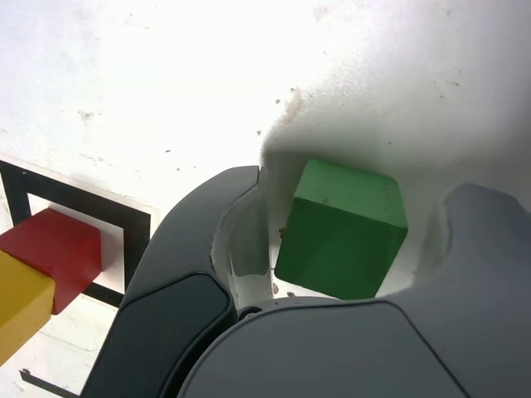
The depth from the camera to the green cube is eleven centimetres.
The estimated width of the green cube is four centimetres.
